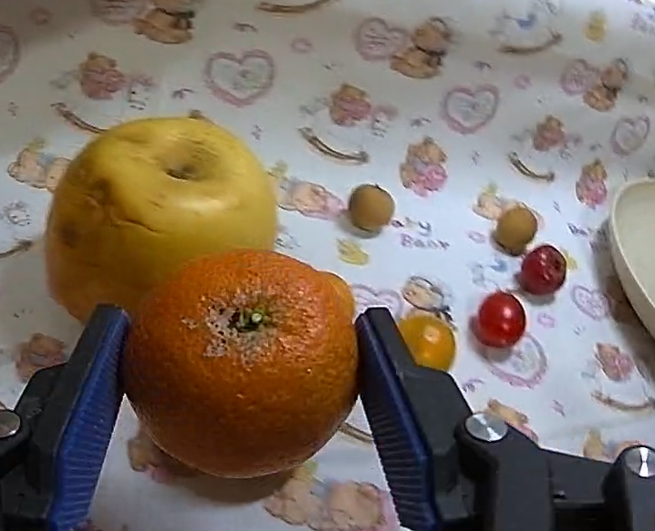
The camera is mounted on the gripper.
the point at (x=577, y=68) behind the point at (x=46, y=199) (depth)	4.1 centimetres
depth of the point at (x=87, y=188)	17.3 centimetres
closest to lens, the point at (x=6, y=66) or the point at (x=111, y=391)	the point at (x=111, y=391)
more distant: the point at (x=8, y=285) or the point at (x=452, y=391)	the point at (x=8, y=285)
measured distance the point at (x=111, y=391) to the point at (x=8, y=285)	15.2 centimetres
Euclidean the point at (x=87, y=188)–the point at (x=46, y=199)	10.7 centimetres
